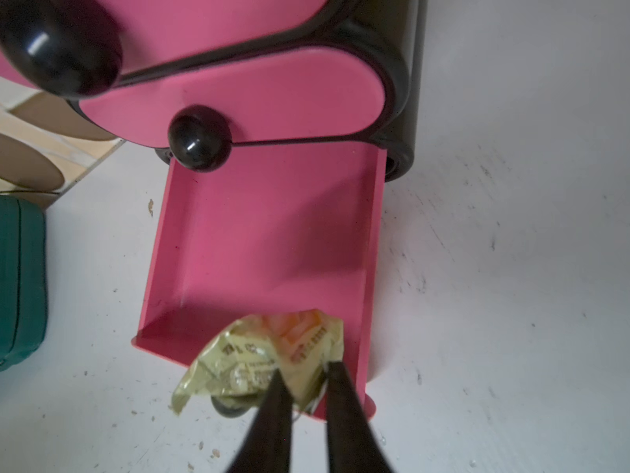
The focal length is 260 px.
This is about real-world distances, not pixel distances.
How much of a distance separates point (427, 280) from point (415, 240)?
2.6cm

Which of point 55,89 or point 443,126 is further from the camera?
point 443,126

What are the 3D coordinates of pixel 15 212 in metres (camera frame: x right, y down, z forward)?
(-0.379, -0.028, 0.315)

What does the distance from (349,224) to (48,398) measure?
1.172 ft

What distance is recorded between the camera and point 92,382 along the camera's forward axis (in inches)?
9.91

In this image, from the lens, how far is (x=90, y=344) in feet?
0.866

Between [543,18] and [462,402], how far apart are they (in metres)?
0.239

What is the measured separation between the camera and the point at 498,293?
0.527ft

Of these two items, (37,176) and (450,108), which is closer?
(450,108)

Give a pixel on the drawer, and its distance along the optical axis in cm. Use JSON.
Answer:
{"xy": [268, 246], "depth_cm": 19.8}

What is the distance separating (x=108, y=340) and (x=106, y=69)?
0.881ft

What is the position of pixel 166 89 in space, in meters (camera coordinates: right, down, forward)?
(-0.065, -0.060, 0.112)

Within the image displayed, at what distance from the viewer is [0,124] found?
0.831 ft

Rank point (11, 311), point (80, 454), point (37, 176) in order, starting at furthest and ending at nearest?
point (37, 176)
point (11, 311)
point (80, 454)

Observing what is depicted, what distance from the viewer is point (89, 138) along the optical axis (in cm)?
30.2

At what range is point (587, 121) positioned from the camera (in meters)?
0.164

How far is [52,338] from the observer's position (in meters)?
0.287

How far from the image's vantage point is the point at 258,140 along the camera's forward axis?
0.142 meters
